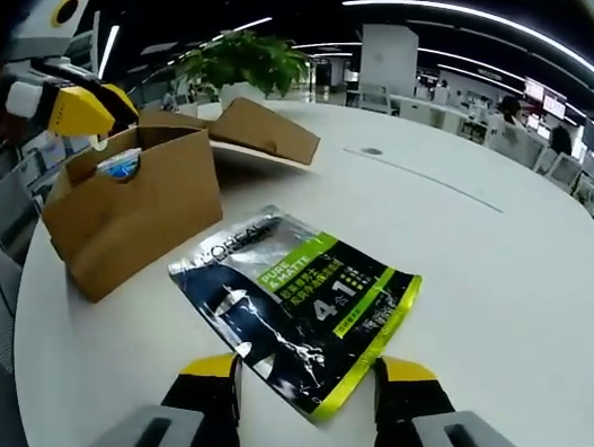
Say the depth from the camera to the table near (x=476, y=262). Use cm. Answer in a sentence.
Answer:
The table near (x=476, y=262) has a depth from the camera of 17 centimetres.
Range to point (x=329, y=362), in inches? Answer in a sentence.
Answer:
Point (x=329, y=362) sits 4 inches from the camera.
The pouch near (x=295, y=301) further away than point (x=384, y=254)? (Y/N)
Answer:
N
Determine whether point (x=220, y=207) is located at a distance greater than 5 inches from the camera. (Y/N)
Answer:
Y
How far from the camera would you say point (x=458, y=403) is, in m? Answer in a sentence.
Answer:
From the lens, point (x=458, y=403) is about 0.08 metres away.
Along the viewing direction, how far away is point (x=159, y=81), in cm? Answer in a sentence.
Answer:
Point (x=159, y=81) is at a depth of 470 centimetres.
